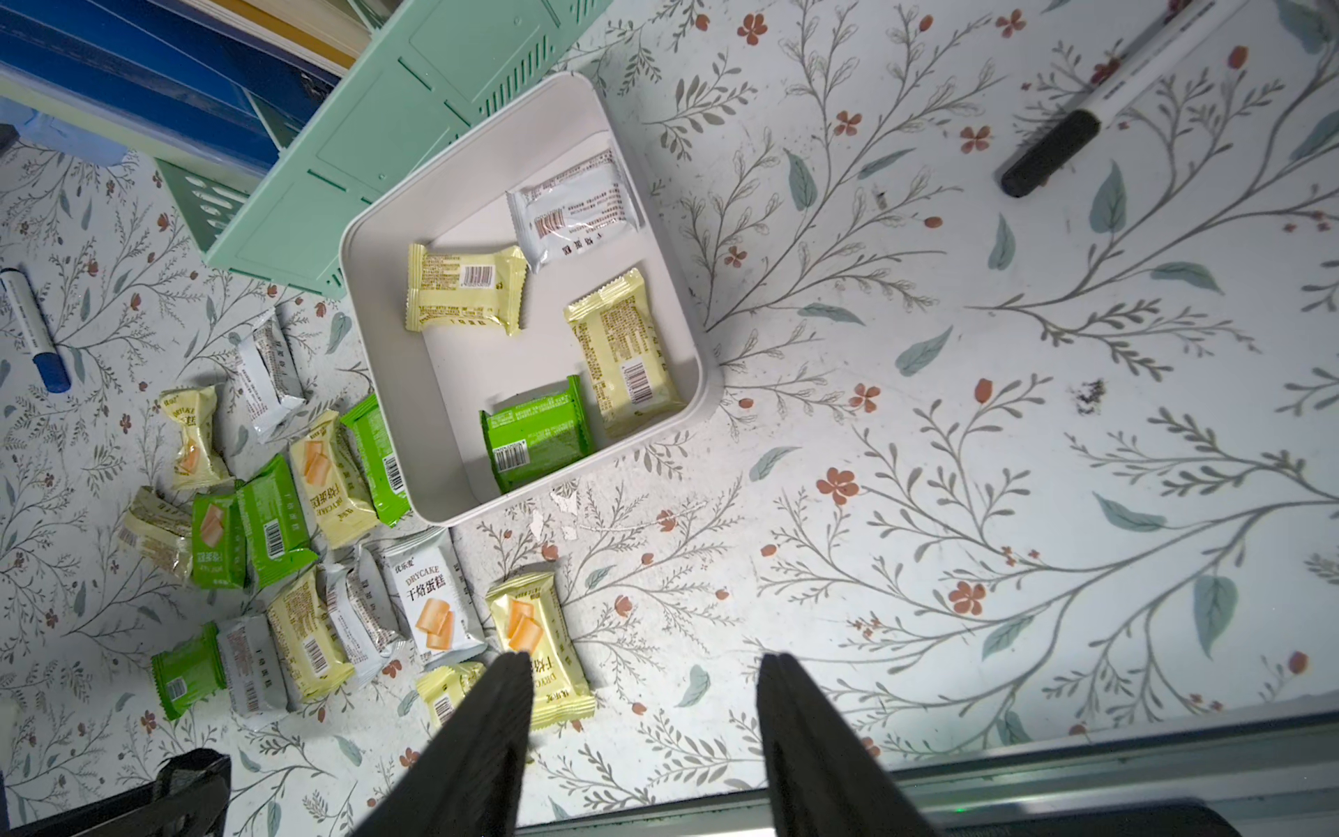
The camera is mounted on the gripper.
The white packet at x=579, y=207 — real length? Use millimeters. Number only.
79
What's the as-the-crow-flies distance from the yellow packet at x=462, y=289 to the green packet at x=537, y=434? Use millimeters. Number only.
104
